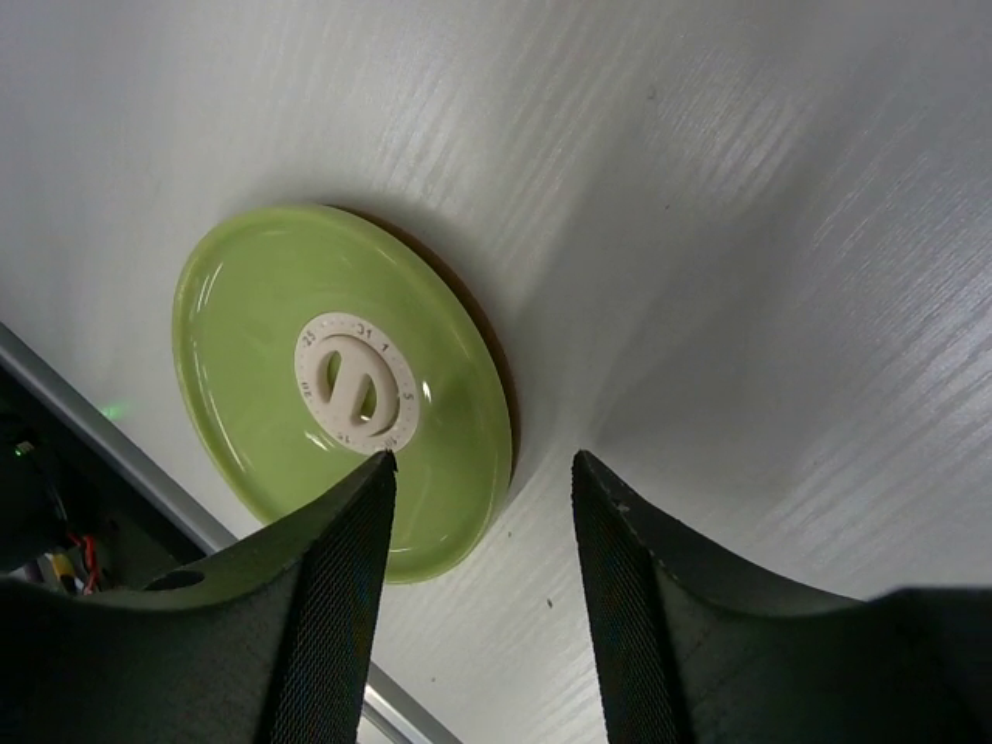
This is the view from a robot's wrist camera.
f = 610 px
The z-distance from the camera to the light-green dish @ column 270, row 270 is 167 mm.
Compared with the fingertips, the light-green dish sits off to the side by 58 mm left.
